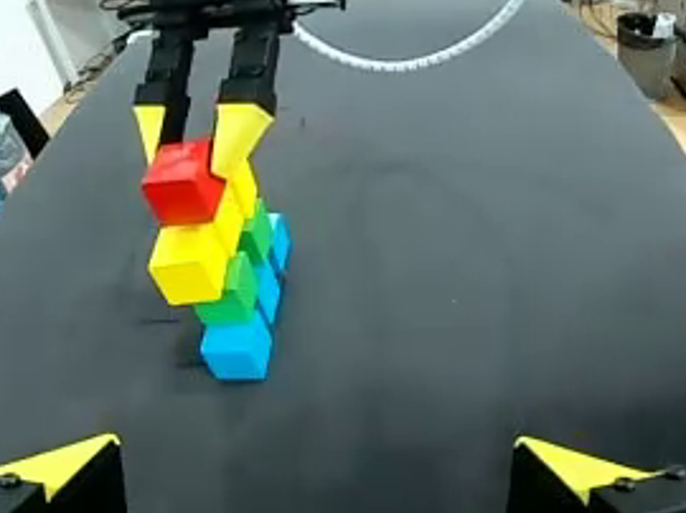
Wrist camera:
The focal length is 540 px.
Prompt: Verify: width of the red cube at (179,186) > 20 millimetres?
Response: yes

Prompt: Straight-line distance, the red cube at (179,186) to the yellow cube at (191,257)?
Response: I'd say 36 millimetres.

Prompt: closer one? the red cube at (179,186) / the green cube at (235,308)
Response: The red cube sits closer.

